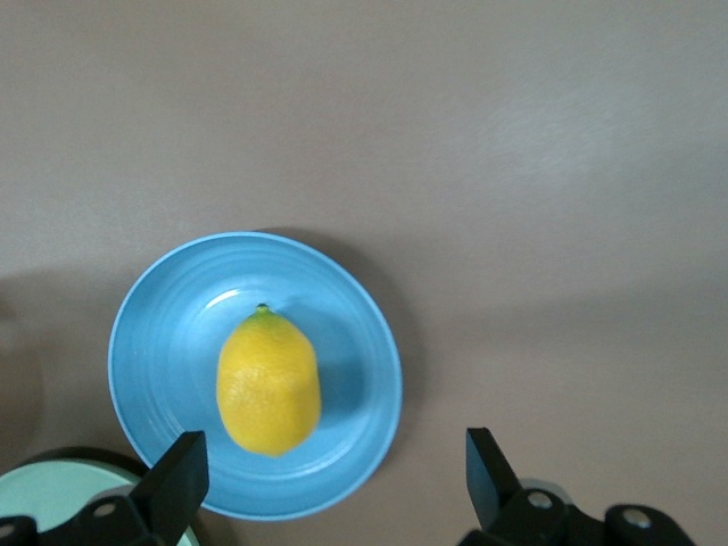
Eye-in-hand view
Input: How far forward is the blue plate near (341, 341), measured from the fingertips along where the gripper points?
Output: The approach depth from the fingertips to the blue plate near (341, 341) is about 5.0 inches.
